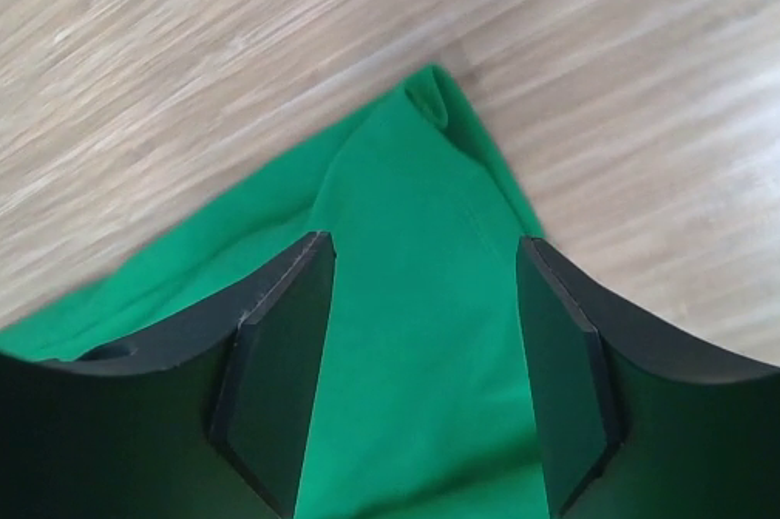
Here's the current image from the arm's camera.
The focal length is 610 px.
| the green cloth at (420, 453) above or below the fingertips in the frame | below |
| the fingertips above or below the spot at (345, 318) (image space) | above |
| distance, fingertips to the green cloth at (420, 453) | 0.14 metres |
